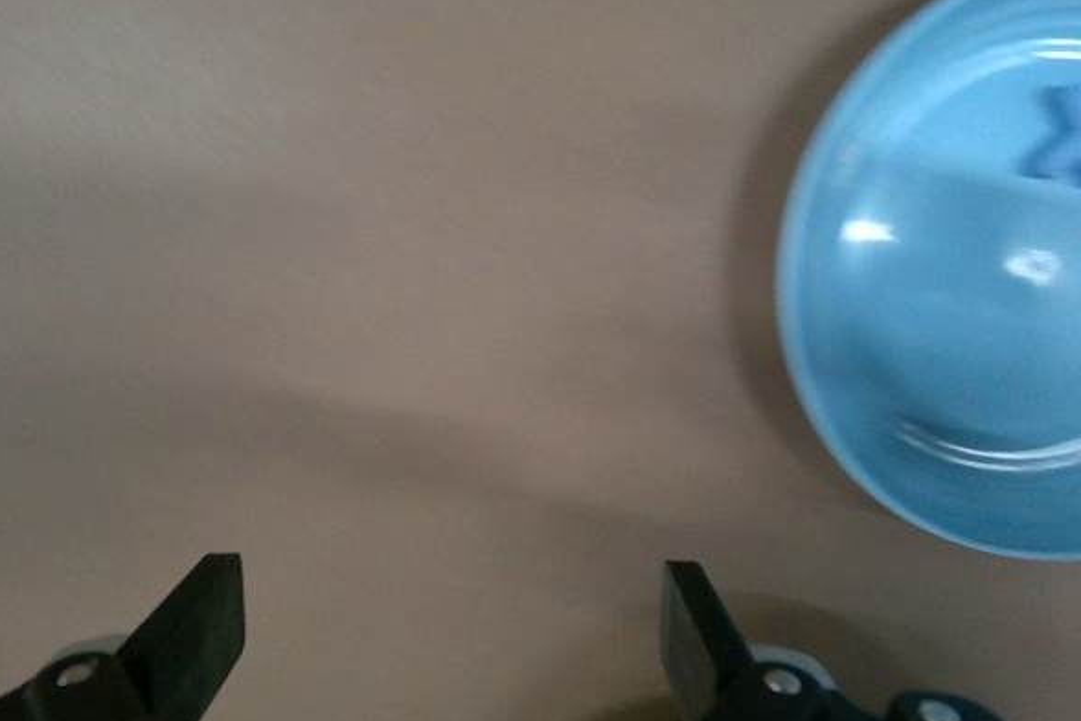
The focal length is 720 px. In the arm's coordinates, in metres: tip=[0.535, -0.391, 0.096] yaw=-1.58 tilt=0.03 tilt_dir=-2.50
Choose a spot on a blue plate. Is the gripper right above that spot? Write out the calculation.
Blue plate: pixel (931, 241)
Where the gripper would land: (466, 461)
Error right in the picture: about 0.166 m
Error up in the picture: about 0.079 m
Picture right, in the arm's axes = (cos(yaw), sin(yaw)) = (cos(-1.58), sin(-1.58)) = (-0.009, -1.000)
Picture up, in the arm's axes = (-sin(yaw), cos(yaw)) = (1.000, -0.009)
Move = error right * picture right + error up * picture up = 0.166 * (-0.009, -1.000) + 0.079 * (1.000, -0.009) = (0.078, -0.167) m
Goal = tip + move = (0.535, -0.391) + (0.078, -0.167) = (0.613, -0.558) m
Distance to move = sqrt(0.078^2 + (-0.167)^2) = 0.184 m
Lined up (within 0.02 m)? 0.184 >= 0.02, so no
